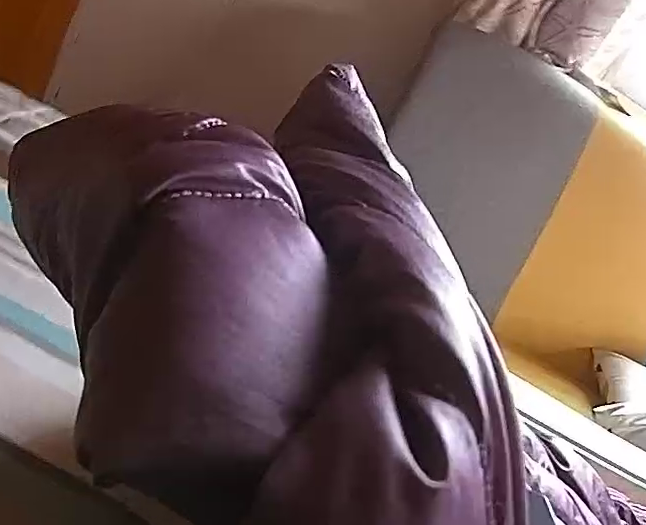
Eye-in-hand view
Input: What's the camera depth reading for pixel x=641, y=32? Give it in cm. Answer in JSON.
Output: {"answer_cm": 133.1}
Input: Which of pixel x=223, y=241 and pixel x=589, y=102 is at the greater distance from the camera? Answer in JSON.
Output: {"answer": "pixel x=589, y=102"}
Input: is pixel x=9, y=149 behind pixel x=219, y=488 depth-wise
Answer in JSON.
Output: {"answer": true}
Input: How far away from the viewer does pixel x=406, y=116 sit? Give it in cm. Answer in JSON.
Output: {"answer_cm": 118.3}
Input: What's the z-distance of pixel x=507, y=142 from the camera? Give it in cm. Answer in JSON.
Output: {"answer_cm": 117.6}
